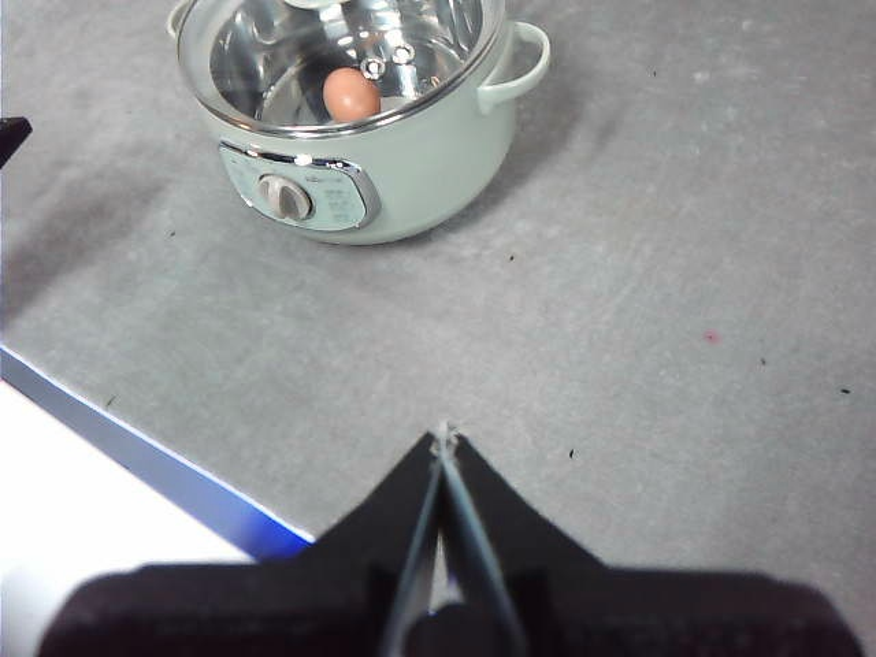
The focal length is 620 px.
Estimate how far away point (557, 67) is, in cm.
58.4
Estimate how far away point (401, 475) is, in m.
0.11
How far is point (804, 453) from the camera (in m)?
0.39
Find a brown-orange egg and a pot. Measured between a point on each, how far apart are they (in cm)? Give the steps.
Brown-orange egg: at (352, 93), depth ≈ 47.7 cm
Pot: at (412, 152), depth ≈ 41.7 cm
Difference in the image plane ≈ 7.9 cm
Depth difference = 47.7 - 41.7 = 6.0 cm
Straight-line distance = sqrt(difference in the image plane^2 + depth difference^2) = sqrt(7.9^2 + 6.0^2) = 9.9 cm
